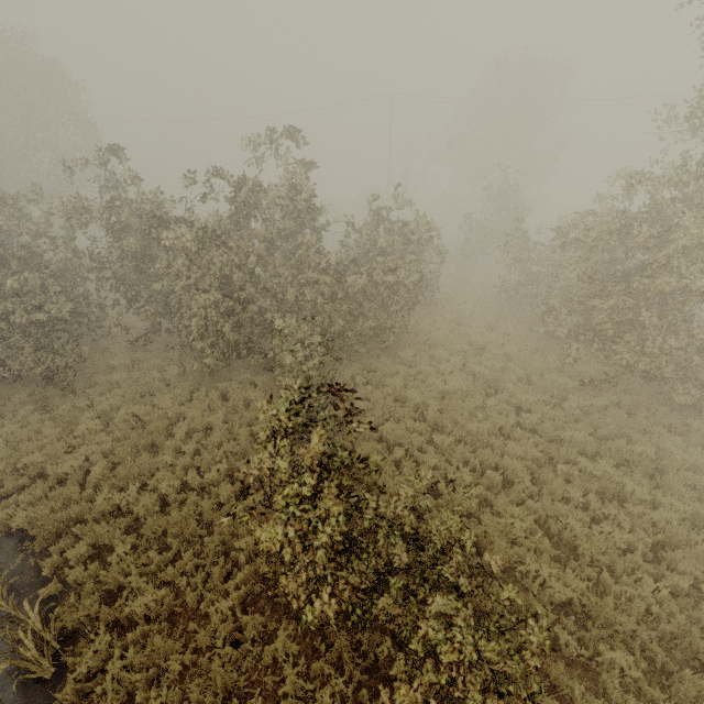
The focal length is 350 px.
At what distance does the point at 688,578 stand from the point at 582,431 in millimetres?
3523

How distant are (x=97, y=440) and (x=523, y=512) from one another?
36.2 feet

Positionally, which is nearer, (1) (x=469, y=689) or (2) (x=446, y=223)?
(1) (x=469, y=689)

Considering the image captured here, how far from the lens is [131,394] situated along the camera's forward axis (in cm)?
1139

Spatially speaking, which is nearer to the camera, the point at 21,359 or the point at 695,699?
the point at 695,699

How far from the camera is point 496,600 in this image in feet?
13.8

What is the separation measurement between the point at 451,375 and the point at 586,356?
5549mm

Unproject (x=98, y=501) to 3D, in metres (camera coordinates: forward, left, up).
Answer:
(8.01, 5.77, -3.39)

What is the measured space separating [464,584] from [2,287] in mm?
14127

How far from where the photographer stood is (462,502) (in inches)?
301

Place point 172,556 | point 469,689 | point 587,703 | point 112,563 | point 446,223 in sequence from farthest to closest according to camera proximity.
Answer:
point 446,223, point 172,556, point 112,563, point 587,703, point 469,689

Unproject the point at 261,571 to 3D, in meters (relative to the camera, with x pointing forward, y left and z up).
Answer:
(6.47, 1.67, -4.04)

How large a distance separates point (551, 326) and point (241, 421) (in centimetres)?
1197

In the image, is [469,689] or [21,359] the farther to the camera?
[21,359]

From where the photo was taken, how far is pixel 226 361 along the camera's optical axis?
1202 centimetres

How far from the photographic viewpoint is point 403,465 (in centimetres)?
903

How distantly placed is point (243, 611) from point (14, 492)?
6894 mm

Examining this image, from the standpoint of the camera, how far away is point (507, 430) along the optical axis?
1001 centimetres

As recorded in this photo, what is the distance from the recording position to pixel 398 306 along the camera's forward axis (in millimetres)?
13195

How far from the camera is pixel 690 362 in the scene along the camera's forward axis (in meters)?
10.3

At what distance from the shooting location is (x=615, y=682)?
5141mm

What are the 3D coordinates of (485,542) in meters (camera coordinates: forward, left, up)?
(6.97, -2.65, -3.78)

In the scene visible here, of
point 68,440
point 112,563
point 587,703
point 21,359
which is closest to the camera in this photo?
point 587,703
